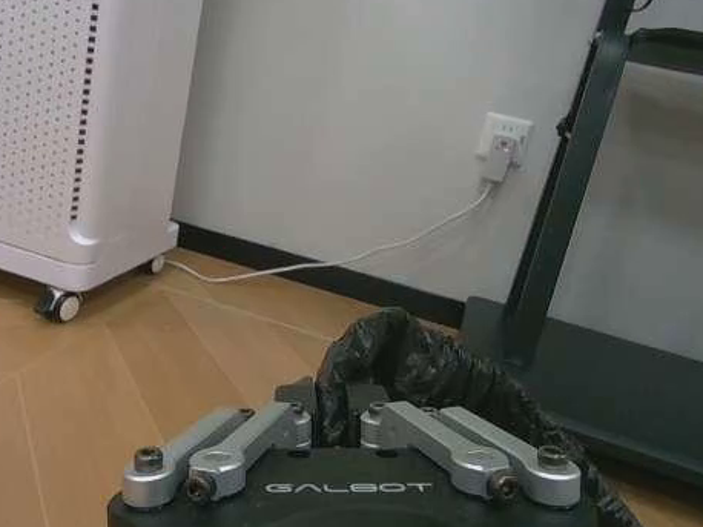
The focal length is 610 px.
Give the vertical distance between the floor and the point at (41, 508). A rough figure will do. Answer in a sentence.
It's 0 cm up.
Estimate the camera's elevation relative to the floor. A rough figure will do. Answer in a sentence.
It's 45 cm up.
